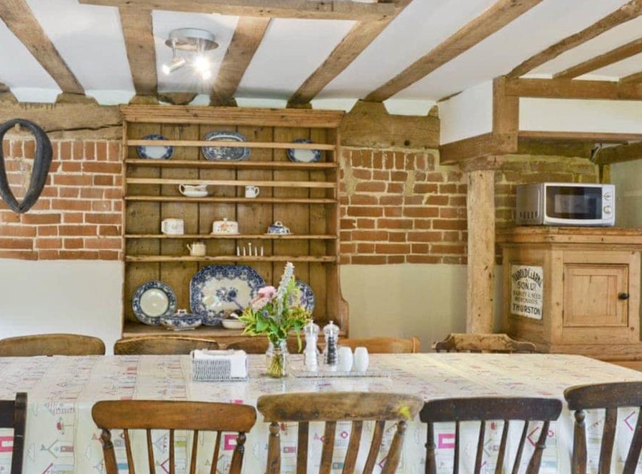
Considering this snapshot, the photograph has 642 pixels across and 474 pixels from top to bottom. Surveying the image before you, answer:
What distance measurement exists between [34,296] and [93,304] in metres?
0.37

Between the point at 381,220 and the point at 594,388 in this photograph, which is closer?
the point at 594,388

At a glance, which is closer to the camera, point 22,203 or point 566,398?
point 566,398

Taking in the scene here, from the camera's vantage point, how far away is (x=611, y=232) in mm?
4690

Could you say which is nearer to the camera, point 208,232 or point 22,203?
point 22,203

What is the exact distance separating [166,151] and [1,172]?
58.6 inches

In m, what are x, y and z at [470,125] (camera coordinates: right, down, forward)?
(0.91, -0.68, 4.81)

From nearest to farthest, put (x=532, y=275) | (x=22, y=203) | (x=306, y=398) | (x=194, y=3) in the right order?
(x=306, y=398), (x=194, y=3), (x=22, y=203), (x=532, y=275)

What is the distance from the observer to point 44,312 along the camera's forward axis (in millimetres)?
4927

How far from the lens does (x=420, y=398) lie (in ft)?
6.88

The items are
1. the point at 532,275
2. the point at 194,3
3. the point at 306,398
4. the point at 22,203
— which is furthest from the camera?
the point at 532,275

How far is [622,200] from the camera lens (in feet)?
18.6

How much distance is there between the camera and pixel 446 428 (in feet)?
8.16

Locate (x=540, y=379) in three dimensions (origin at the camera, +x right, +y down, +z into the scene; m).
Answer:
(0.82, 0.53, 2.93)

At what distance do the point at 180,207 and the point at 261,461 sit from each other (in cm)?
293

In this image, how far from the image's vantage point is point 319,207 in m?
5.24

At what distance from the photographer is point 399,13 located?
10.4 ft

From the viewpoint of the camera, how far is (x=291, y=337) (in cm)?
383

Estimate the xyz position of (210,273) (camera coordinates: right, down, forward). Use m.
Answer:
(-0.71, 0.23, 5.04)

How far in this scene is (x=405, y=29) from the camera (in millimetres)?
3501

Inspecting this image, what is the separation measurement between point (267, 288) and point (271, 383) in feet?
1.16

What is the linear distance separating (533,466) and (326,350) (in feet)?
3.31

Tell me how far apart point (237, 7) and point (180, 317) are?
230cm
